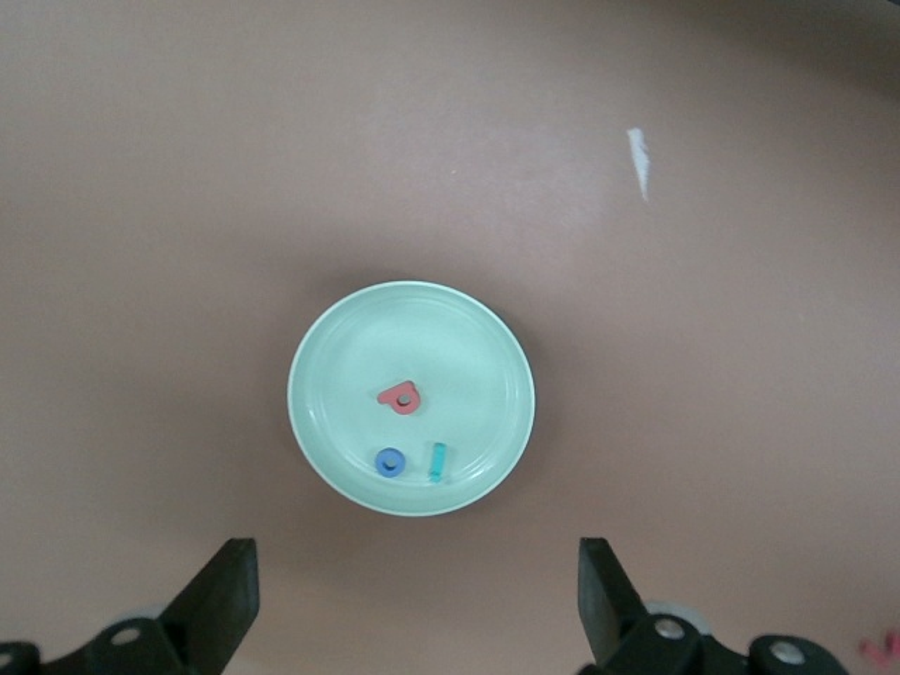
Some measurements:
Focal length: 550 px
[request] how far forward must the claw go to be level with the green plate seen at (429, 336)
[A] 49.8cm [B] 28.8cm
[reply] [B]
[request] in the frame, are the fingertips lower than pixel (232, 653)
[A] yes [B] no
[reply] [B]
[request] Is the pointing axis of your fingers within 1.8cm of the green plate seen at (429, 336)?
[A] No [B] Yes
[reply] [A]
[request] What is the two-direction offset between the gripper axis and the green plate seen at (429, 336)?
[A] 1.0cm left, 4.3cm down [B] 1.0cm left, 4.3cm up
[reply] [B]
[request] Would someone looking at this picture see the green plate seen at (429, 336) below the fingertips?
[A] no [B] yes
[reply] [A]
